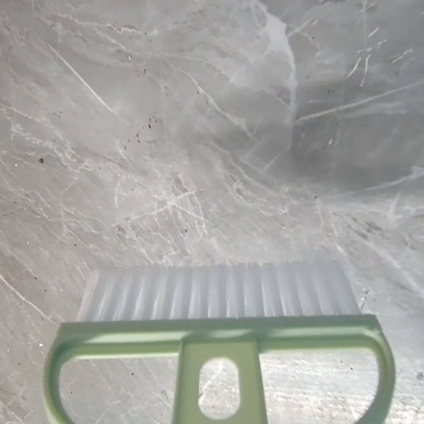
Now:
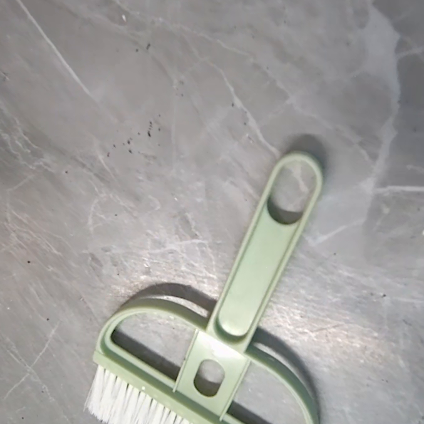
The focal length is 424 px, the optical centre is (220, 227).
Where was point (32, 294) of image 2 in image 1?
[78, 272]
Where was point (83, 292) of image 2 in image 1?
[113, 258]
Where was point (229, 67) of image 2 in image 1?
[193, 70]
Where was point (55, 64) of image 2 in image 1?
[90, 97]
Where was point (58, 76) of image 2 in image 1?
[92, 105]
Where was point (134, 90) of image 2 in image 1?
[138, 100]
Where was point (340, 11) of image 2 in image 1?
[250, 20]
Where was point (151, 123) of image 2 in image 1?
[150, 118]
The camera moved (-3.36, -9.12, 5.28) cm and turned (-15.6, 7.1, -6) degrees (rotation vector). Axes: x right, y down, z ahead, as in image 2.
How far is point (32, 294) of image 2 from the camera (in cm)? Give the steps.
In image 1: (78, 272)
Lens distortion: small, but non-square pixels can throw off triangulation
Depth ≈ 21.5 cm
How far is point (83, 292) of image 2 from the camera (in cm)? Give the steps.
In image 1: (113, 258)
Lens distortion: small, but non-square pixels can throw off triangulation
Depth ≈ 20.3 cm
